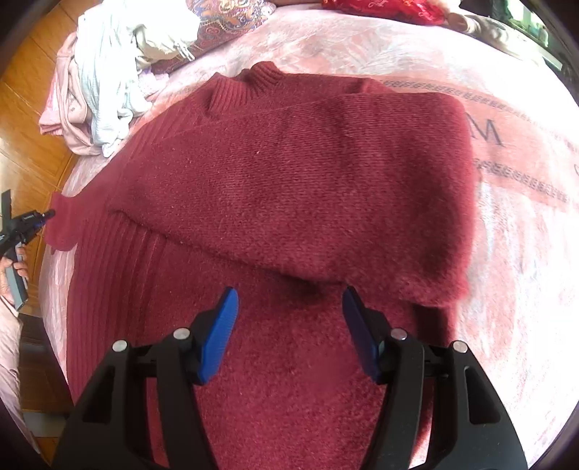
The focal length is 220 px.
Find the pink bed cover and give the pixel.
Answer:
(507,253)

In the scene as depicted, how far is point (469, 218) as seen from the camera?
4.00 inches

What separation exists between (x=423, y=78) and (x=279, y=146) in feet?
0.651

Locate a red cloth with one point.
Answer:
(383,9)

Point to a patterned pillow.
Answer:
(224, 18)

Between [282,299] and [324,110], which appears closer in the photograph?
[282,299]

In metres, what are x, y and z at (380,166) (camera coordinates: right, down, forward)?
(0.061, -0.048, 0.137)

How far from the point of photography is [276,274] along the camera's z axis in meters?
0.147

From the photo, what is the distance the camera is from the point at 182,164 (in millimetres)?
208

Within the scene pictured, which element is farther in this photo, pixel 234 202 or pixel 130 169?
pixel 130 169

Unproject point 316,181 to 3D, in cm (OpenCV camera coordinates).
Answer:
(1.8, -4.0, 15.5)

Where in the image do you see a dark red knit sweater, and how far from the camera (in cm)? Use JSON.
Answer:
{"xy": [289, 173], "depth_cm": 16.4}

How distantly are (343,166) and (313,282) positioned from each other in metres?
0.083

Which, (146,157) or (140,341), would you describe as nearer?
(140,341)

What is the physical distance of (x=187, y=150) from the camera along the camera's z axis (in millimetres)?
213

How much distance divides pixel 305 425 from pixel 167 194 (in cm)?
23.6

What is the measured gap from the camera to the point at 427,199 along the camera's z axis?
0.381ft

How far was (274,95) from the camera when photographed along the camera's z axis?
201 millimetres

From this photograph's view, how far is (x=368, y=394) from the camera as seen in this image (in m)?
0.103

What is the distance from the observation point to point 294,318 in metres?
0.134

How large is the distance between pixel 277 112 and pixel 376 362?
208mm
